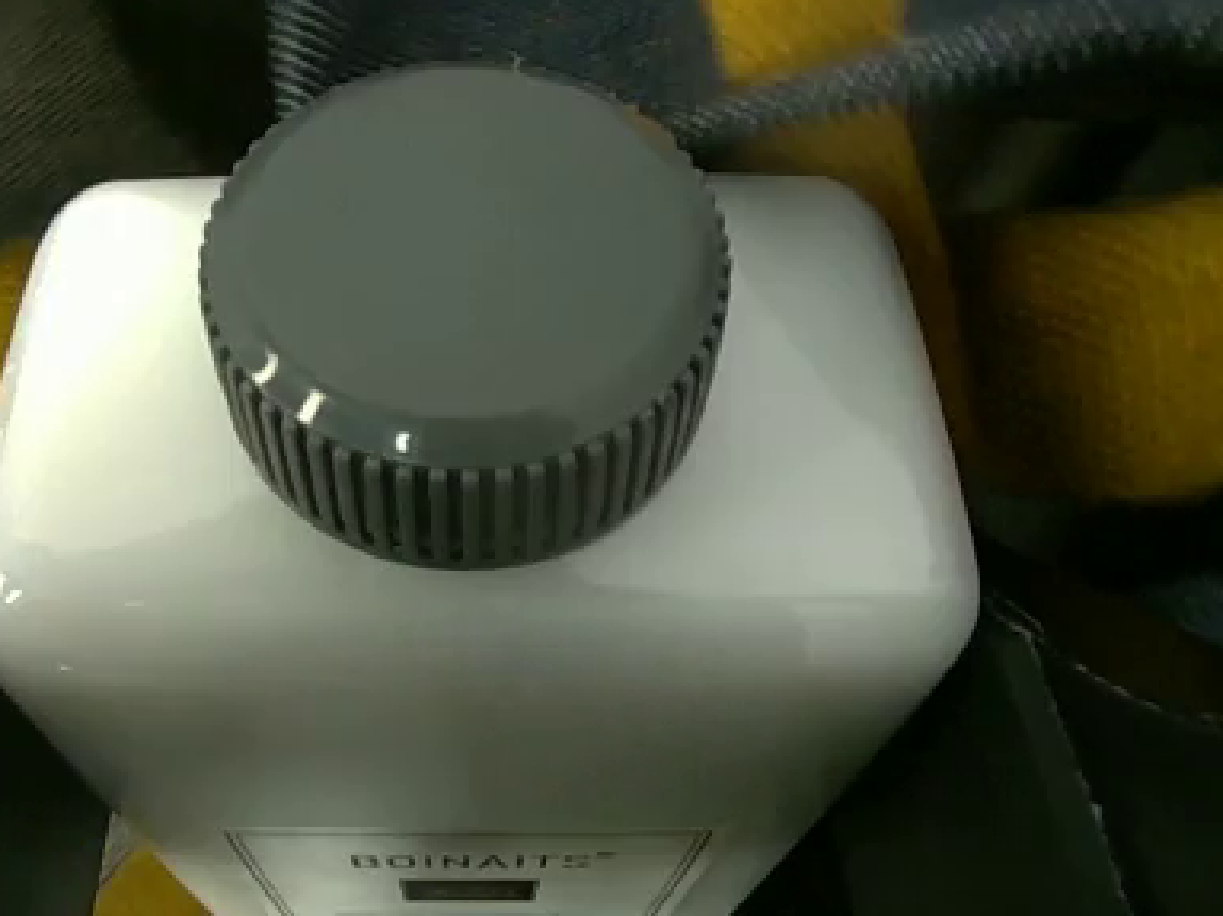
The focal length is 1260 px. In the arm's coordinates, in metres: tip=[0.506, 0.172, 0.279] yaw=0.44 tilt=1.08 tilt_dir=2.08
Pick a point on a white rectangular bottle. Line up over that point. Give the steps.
White rectangular bottle: at (470, 518)
Spot straight below the gripper: (467, 466)
Gap right in the image: about 0.010 m
Gap up in the image: about -0.009 m
Image right, in the arm's axes = (cos(yaw), sin(yaw)) = (cos(0.44), sin(0.44)) = (0.905, 0.426)
Image up, in the arm's axes = (-sin(yaw), cos(yaw)) = (-0.426, 0.905)
Move = gap right * image right + gap up * image up = 0.010 * (0.905, 0.426) + (-0.009) * (-0.426, 0.905) = (0.013, -0.004) m
Goal = tip + move = (0.506, 0.172) + (0.013, -0.004) = (0.519, 0.168) m
Length of the move = sqrt(0.013^2 + (-0.004)^2) = 0.014 m
Already lined up (within 0.02 m)? 0.014 < 0.02, so yes
